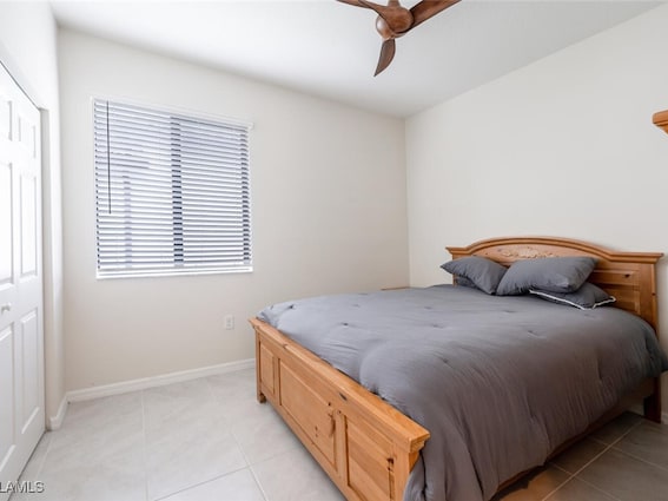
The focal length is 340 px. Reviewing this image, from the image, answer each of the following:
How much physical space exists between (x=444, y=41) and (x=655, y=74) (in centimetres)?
135

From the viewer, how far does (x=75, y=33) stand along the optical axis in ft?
8.02

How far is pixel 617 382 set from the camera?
166cm

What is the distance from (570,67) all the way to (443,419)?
2.82 m

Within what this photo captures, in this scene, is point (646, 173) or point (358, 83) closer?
point (646, 173)

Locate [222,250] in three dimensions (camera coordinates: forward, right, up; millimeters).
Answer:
(3013, -993, 0)

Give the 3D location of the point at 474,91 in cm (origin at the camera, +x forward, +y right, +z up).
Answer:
(323, 136, 154)

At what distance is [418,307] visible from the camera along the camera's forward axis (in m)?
2.14

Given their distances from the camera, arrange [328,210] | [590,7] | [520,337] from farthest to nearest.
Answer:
[328,210] → [590,7] → [520,337]

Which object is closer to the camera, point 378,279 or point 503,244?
point 503,244

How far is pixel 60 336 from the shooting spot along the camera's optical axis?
2.29 meters

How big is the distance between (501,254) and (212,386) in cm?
266

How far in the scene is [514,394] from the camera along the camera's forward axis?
4.09ft

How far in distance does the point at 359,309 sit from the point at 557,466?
1.25 meters

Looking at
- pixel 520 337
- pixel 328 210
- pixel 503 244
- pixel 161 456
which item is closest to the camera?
pixel 520 337

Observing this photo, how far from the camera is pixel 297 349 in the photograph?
178 cm

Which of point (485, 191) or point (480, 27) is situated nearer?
point (480, 27)

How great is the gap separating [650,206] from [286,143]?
2851mm

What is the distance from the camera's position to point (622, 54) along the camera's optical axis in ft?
7.38

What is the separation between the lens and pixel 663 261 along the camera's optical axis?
81.9 inches

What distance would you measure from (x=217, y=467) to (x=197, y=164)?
228 centimetres

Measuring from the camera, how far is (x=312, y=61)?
9.12 feet

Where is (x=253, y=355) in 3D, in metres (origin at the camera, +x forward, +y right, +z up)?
(3.11, -0.73, -0.97)
